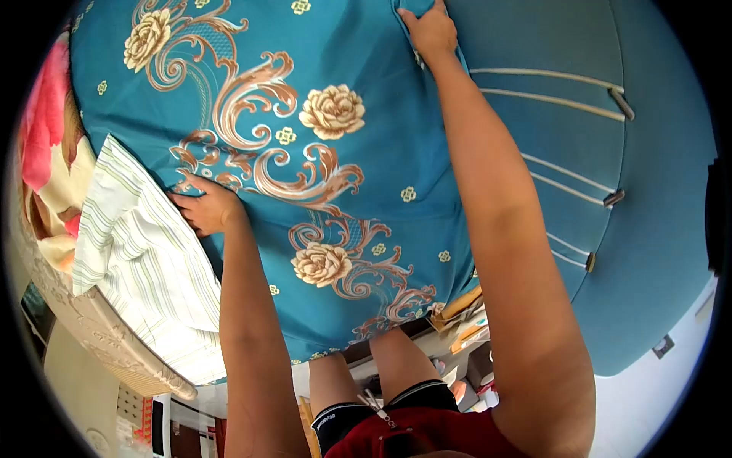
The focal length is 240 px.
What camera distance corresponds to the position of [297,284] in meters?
0.470

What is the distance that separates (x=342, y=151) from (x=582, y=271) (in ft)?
1.571

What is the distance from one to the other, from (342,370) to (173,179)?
2.129ft

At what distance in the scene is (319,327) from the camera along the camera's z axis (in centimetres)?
54.1

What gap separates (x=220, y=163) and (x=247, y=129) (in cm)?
6.7

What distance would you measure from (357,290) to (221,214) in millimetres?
330

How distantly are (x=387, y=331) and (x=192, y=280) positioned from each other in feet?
1.708

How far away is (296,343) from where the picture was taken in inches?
21.47

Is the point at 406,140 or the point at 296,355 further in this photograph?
the point at 296,355

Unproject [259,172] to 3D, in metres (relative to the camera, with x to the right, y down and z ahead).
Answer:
(-0.162, -0.067, 0.324)

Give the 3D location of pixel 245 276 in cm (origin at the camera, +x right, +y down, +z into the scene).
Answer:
(-16.6, 8.2, 28.4)

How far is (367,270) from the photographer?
0.496 meters

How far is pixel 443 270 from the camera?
546 millimetres

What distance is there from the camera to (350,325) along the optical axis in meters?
0.568

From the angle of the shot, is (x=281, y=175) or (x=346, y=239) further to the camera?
(x=346, y=239)

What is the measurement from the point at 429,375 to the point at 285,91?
2.340ft

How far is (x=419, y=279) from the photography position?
21.41 inches

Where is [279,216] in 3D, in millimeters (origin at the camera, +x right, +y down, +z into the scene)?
(-156, -1, 400)

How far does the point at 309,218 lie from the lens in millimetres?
410

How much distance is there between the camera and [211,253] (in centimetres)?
38.6
